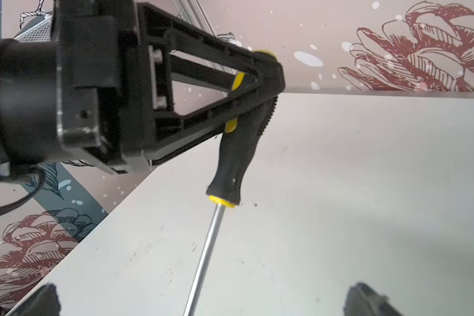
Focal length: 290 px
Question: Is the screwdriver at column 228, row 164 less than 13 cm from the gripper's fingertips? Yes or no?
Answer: yes

